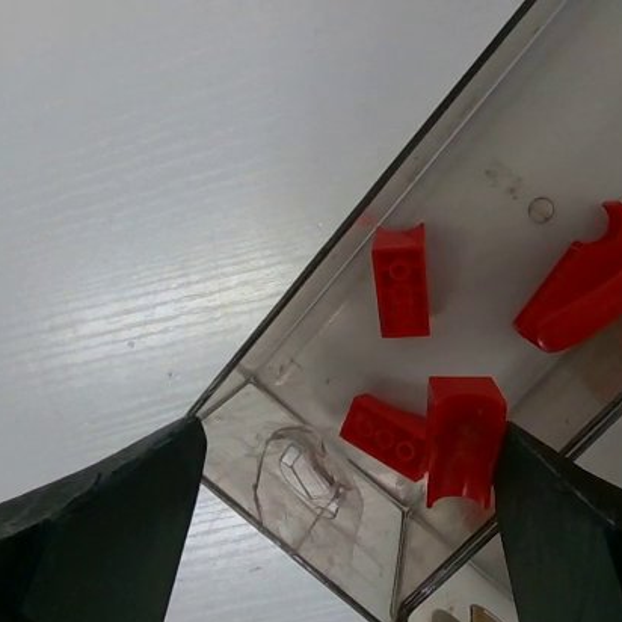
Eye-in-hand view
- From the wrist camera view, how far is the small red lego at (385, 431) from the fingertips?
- 52 mm
